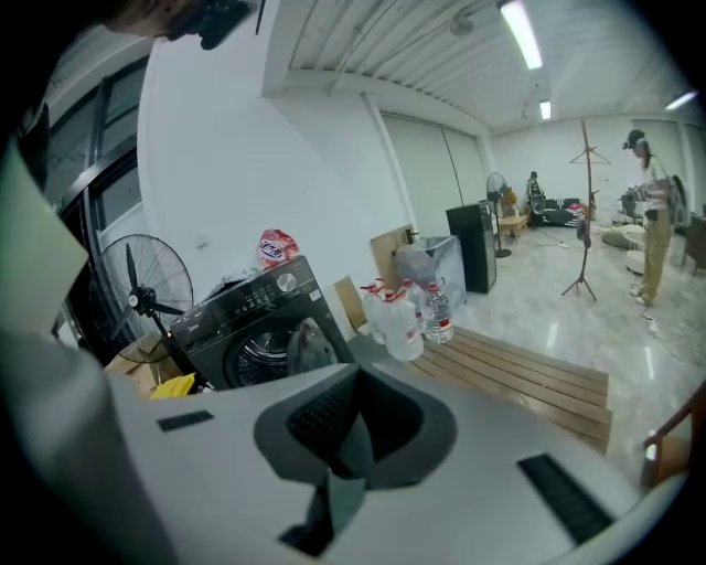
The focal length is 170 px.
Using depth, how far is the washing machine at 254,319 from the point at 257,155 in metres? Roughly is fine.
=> 1.4 meters
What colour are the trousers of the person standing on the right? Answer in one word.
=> Beige
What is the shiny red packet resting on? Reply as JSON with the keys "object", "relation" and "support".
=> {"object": "red packet", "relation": "on", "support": "washing machine"}
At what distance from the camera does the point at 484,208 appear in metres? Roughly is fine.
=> 1.5 meters
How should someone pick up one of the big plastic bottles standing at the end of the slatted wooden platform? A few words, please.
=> By its top handle, keeping it upright
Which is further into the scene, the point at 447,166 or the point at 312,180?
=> the point at 447,166
